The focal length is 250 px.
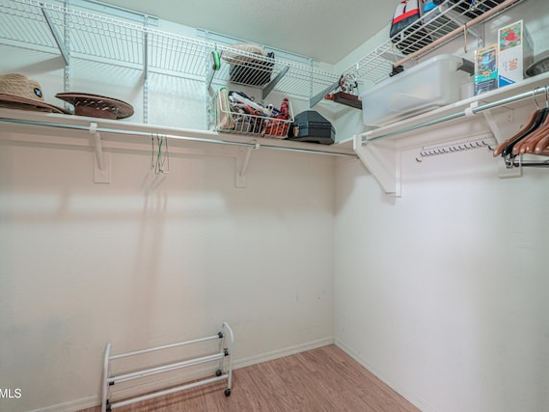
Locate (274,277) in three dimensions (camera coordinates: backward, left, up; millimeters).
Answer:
(-2071, 6, -584)

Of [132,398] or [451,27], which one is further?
[132,398]

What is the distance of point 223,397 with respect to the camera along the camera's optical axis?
1.65 metres

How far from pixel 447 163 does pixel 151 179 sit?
5.93ft

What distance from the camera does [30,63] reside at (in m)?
1.40

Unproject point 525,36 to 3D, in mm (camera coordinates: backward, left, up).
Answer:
(-1095, -1025, 697)

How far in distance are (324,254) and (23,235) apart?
6.89 ft

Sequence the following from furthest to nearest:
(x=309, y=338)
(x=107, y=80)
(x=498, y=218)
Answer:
(x=309, y=338) → (x=107, y=80) → (x=498, y=218)

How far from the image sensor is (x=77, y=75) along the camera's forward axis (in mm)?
1502

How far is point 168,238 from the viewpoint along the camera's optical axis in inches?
67.5

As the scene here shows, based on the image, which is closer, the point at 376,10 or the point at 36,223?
the point at 36,223

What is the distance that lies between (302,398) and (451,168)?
1.69 meters

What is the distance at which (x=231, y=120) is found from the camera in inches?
58.4

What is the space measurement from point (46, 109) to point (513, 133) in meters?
2.25

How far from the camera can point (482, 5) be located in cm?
119

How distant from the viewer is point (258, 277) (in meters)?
2.01

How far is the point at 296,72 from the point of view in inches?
76.9

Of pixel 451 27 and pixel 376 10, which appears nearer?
pixel 451 27

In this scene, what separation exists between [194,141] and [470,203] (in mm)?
1666

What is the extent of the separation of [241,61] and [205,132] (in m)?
0.52

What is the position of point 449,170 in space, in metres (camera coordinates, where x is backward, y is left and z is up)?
(-1.47, -0.97, 0.20)

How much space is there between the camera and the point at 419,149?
64.3 inches

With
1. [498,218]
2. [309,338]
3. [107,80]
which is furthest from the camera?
[309,338]
